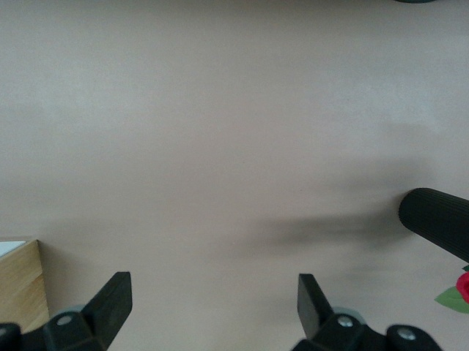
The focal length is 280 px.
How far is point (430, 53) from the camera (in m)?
0.495
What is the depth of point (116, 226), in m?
0.532
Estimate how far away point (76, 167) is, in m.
0.509
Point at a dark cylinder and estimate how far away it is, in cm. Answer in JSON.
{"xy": [435, 215], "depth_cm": 44.8}
